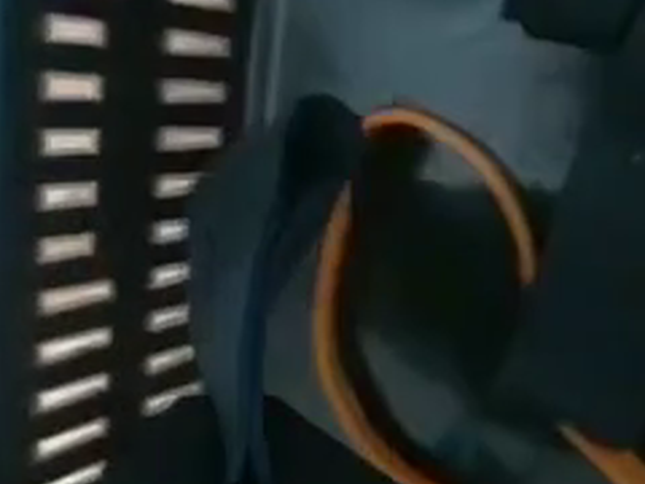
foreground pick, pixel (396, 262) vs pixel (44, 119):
pixel (44, 119)
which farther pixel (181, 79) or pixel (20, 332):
pixel (181, 79)
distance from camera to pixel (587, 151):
11.5 centimetres
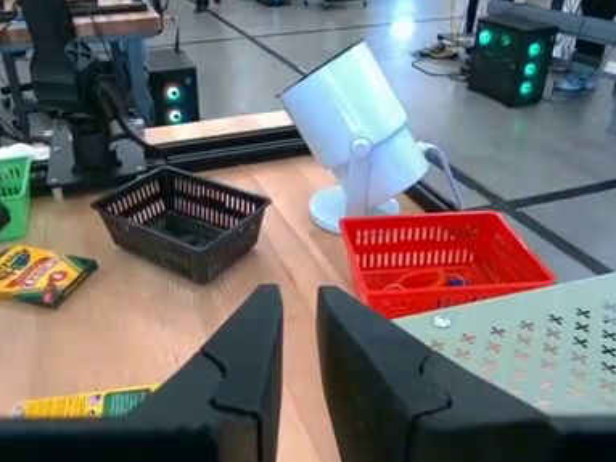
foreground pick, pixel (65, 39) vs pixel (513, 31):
pixel (65, 39)
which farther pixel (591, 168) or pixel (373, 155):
pixel (591, 168)
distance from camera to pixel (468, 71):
377.6 centimetres
